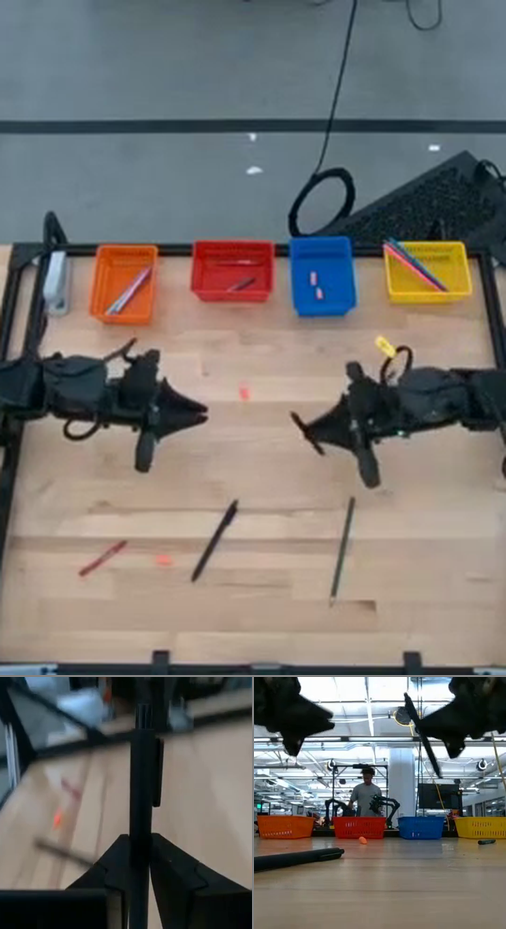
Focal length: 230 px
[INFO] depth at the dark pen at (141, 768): 9 cm
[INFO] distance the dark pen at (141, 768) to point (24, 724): 58 cm
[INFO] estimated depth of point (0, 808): 47 cm
